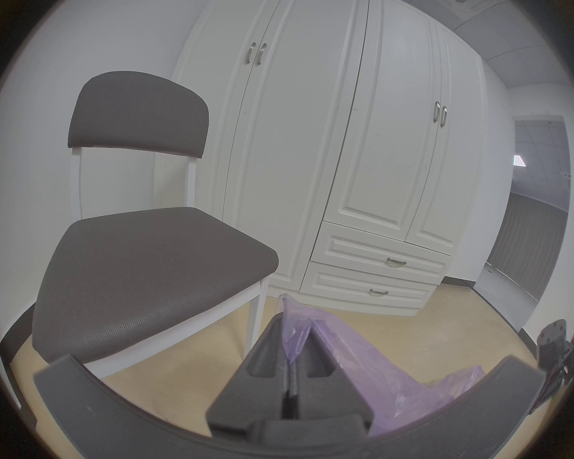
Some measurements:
pixel (355, 278) camera range: 693 millimeters
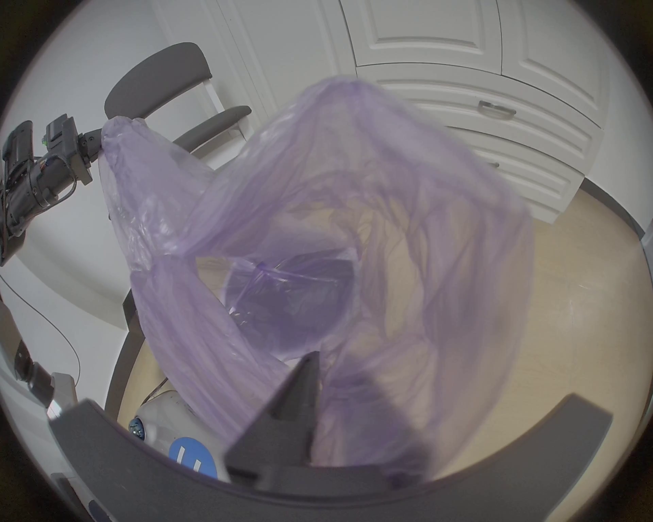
pixel (239, 107) camera range: 267 millimeters
